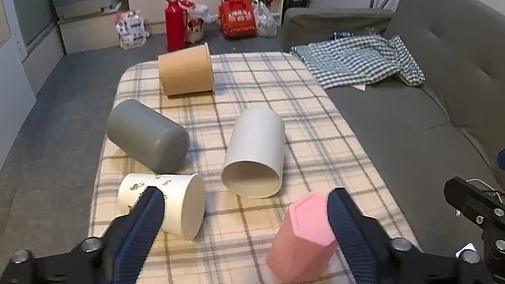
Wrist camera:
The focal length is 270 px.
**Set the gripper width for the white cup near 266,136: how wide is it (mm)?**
66

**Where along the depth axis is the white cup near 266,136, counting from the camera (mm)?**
312

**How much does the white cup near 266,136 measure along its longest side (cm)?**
11.2

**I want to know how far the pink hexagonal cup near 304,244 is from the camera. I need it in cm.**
19.1

